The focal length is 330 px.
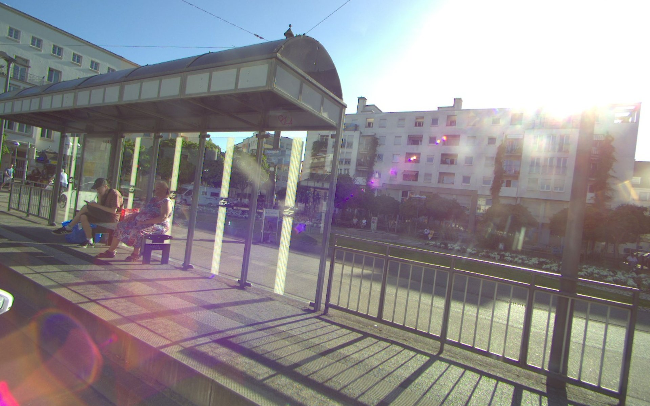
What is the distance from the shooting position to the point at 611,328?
6592 millimetres

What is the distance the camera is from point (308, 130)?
14.5 ft

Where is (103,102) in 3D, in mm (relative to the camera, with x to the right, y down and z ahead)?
(-3056, -1444, 4569)

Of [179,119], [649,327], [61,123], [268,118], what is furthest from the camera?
[61,123]

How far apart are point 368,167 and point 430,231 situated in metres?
26.8

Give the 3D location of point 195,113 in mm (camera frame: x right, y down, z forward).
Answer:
(-2103, -1521, 5349)

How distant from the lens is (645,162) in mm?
70794

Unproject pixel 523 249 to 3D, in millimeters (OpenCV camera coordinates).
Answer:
(16604, 3019, 28151)

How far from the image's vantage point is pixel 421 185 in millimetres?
52370

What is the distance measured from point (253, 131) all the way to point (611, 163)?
5077 cm

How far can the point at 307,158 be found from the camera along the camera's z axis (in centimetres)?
6376

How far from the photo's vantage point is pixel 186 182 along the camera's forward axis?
4636 centimetres

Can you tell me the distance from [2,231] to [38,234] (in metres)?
0.52

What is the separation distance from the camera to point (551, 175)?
43.1 meters

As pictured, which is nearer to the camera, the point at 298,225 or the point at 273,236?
the point at 273,236

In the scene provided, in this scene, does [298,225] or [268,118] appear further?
[298,225]

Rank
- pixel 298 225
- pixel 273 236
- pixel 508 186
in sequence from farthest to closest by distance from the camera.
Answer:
pixel 508 186
pixel 298 225
pixel 273 236

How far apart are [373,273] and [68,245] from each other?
6846mm

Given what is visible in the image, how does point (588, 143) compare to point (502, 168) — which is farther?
point (502, 168)

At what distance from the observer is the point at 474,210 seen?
4830 cm

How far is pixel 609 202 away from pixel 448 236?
851 inches

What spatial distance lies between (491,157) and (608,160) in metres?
12.9

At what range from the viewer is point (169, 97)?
12.5ft
